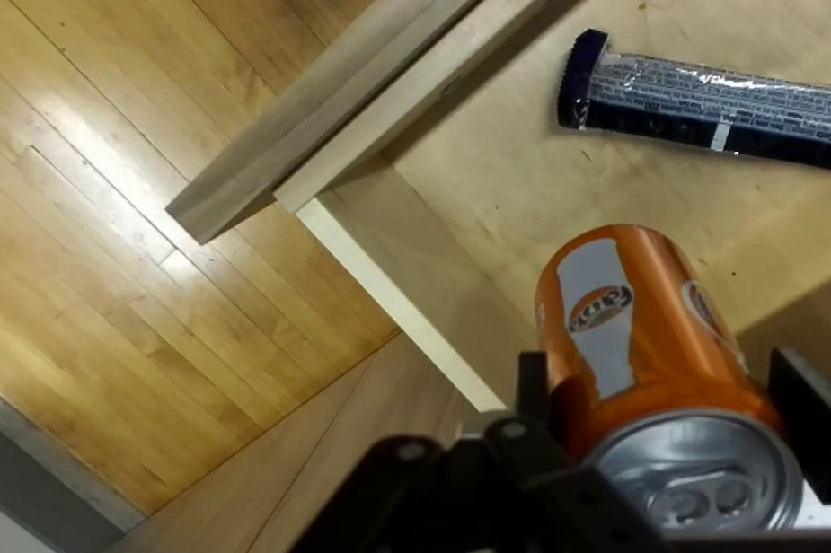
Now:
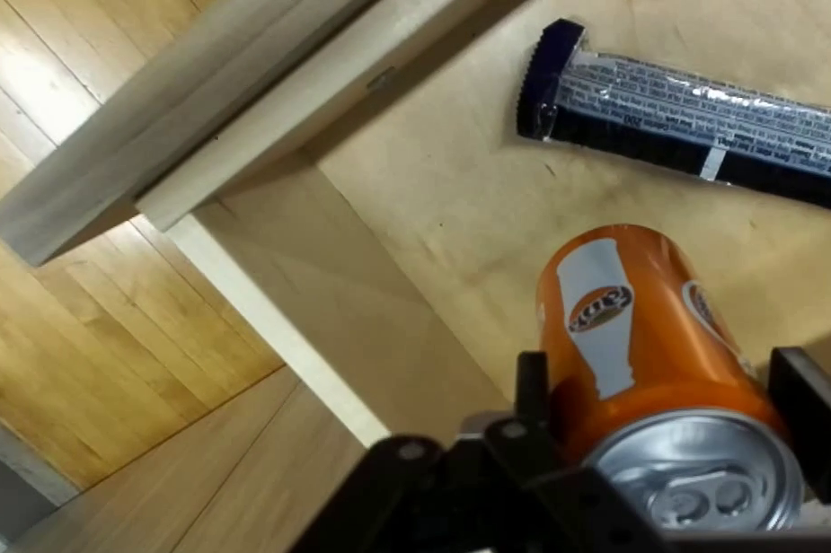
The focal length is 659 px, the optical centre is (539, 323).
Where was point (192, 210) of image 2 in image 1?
[316, 195]
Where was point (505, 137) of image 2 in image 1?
[547, 129]
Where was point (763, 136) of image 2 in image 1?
[760, 110]
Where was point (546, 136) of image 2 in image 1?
[581, 125]
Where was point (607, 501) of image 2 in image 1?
on the gripper
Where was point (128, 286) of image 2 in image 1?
[185, 317]
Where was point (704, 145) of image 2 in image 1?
[712, 122]
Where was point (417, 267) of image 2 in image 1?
[477, 245]
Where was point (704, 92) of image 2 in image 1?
[709, 78]
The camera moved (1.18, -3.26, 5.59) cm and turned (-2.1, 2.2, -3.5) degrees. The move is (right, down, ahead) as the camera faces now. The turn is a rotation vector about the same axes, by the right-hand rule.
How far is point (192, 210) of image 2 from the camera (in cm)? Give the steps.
In image 1: (316, 195)
Lens distortion: small
Without the rotation = (316, 195) rotated by (2.1, -2.2, 3.5) degrees = (295, 153)
Parallax in x = 295 - 192 = 103 px
Pixels from centre = 295 - 539 = -244 px
Depth = (focal length * move right - pixels from centre * move ahead) / parallax = (659 * 1.18 - (-244) * 5.59) / 103 = (777.62 - (-1363.96)) / 103 = 2141.58 / 103 = 20.8 cm
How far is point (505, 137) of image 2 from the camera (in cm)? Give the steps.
In image 1: (547, 129)
Lens distortion: small
Without the rotation = (547, 129) rotated by (2.1, -2.2, 3.5) degrees = (534, 103)
Parallax in y = 103 - 137 = -34 px
Pixels from centre = 103 - 323 = -220 px
Depth = (focal length * move down - pixels from centre * move ahead) / parallax = (659 * (-3.26) - (-220) * 5.59) / (-34) = (-2148.34 - (-1229.8)) / (-34) = -918.54 / (-34) = 27.0 cm
